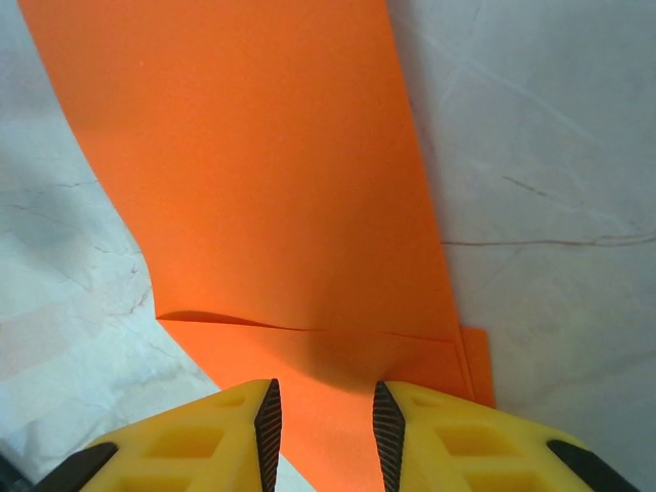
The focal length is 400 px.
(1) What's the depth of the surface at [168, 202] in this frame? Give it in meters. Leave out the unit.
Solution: 0.109
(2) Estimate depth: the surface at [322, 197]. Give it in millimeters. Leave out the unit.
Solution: 81
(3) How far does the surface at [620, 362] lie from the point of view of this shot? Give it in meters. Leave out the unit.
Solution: 0.064
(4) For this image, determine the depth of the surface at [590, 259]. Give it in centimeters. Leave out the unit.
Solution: 6.1
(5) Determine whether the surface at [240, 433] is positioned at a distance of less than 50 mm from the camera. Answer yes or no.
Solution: No.
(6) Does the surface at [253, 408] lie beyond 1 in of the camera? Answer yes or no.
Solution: Yes.
